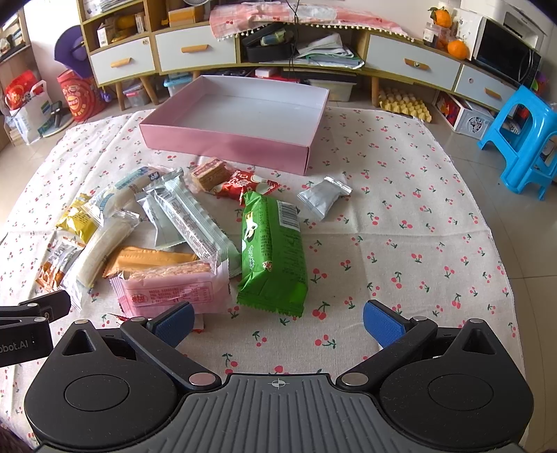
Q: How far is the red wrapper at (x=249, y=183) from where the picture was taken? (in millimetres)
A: 276 millimetres
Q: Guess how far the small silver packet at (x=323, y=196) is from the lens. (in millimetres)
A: 283 millimetres
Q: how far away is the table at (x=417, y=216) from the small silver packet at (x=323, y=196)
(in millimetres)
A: 124 millimetres
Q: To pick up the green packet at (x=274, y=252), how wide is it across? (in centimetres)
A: 5.5 centimetres
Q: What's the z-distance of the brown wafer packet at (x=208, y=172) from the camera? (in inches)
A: 11.1 inches
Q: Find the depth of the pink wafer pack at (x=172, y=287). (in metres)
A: 0.185 metres
